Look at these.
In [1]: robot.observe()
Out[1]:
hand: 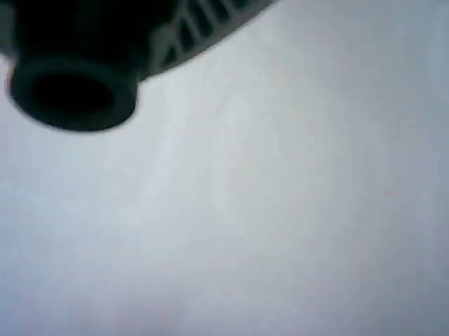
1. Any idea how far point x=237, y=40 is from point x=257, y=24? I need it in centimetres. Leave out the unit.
1.4
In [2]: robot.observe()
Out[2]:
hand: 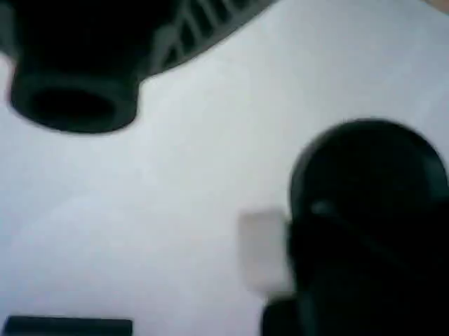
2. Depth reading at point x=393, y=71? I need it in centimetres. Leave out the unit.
23.4
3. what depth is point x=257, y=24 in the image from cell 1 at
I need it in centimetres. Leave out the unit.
18.2
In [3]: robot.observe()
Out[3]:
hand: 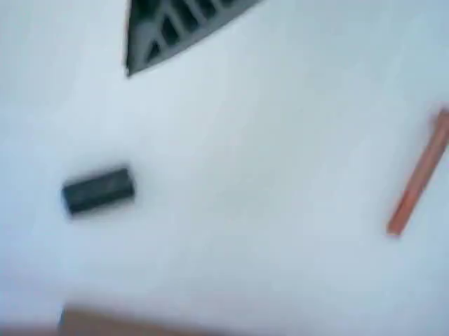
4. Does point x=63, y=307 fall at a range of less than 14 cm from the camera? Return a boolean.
false
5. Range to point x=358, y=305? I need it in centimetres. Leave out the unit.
32.2
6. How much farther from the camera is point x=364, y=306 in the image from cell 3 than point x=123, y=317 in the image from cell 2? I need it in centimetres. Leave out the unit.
5.0
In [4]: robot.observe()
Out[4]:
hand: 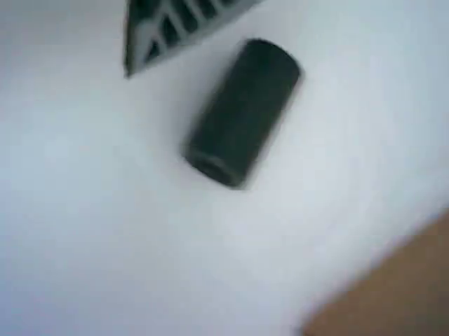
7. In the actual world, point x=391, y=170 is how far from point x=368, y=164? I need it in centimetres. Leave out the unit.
1.1
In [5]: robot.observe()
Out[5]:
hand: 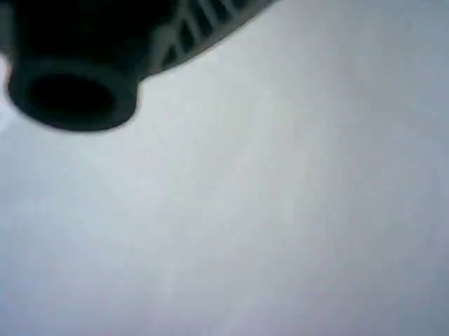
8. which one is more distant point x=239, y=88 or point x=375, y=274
point x=375, y=274
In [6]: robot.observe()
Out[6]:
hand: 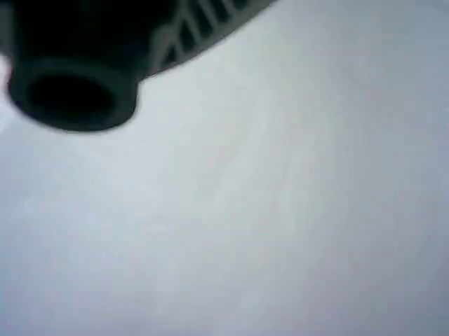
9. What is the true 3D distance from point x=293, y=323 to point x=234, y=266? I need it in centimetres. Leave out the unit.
7.6
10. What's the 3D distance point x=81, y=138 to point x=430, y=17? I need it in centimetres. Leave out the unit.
24.1
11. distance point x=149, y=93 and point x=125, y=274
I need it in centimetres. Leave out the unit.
14.8
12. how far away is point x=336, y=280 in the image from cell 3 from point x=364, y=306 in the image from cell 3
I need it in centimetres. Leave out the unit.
3.5
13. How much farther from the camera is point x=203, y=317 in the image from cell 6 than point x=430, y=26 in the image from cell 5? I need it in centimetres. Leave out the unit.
7.5
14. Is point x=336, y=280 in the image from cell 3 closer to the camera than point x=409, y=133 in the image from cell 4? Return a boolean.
false
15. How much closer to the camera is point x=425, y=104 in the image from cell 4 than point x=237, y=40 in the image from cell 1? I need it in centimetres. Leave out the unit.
4.1
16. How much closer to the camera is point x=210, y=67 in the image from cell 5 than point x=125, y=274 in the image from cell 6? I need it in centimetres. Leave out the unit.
5.2
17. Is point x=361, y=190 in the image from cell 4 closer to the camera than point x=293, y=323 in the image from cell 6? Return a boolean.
true
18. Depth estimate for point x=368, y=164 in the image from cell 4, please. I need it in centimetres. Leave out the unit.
15.3
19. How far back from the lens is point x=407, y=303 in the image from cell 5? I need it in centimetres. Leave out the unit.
26.5
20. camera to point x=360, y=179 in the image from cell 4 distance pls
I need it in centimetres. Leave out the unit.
15.4
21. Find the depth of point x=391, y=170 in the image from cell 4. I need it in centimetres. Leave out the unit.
14.9
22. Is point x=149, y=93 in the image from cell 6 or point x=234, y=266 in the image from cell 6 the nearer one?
point x=149, y=93 in the image from cell 6
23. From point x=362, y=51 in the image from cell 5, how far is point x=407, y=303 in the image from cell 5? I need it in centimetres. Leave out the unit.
20.9
